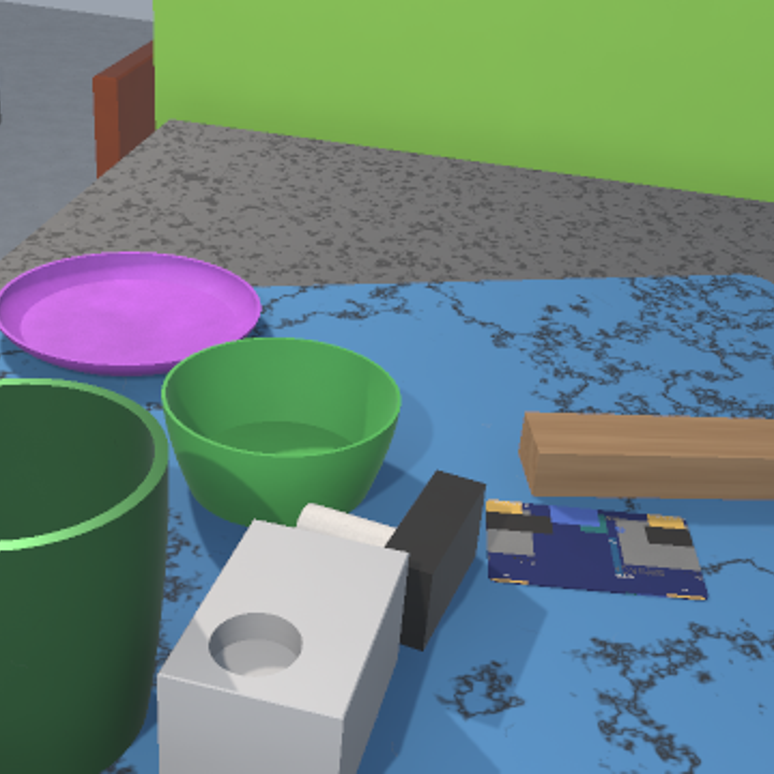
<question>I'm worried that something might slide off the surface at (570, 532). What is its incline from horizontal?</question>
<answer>~0°.</answer>
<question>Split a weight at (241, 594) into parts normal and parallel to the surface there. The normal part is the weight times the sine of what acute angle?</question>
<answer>~90°.</answer>
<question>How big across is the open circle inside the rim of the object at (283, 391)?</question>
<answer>~9.3 cm.</answer>
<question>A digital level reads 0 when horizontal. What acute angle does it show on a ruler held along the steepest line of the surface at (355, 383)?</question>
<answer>~79°.</answer>
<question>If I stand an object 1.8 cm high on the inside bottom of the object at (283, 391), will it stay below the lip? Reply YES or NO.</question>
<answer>YES.</answer>
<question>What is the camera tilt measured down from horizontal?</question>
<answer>~29°.</answer>
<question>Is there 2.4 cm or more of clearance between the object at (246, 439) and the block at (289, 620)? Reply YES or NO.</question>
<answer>YES.</answer>
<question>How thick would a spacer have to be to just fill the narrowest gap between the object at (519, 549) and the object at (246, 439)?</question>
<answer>~4.7 cm.</answer>
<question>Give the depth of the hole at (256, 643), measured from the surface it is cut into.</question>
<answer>~1.0 cm.</answer>
